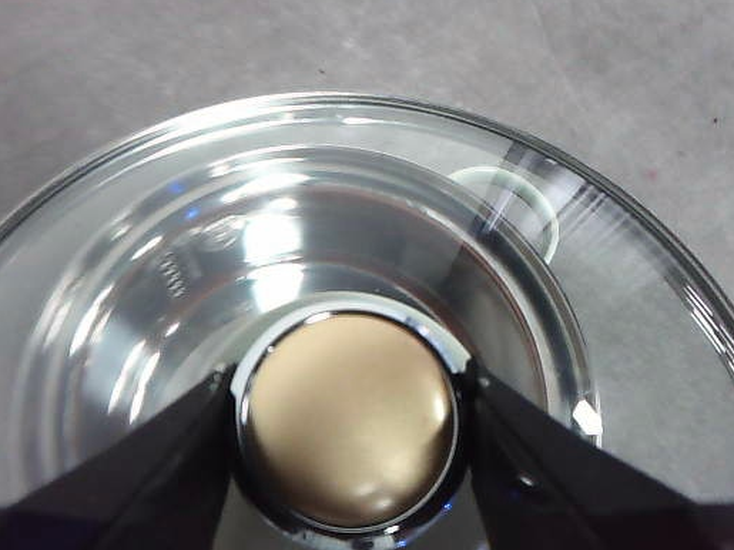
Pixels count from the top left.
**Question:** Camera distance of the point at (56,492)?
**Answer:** Roughly 0.083 metres

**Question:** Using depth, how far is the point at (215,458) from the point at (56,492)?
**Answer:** Roughly 0.029 metres

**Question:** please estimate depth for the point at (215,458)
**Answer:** Roughly 0.108 metres

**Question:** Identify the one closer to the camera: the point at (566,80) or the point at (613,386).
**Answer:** The point at (613,386)

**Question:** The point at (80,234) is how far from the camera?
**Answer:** Roughly 0.178 metres

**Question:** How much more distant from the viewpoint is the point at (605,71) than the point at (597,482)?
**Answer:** Roughly 0.476 metres

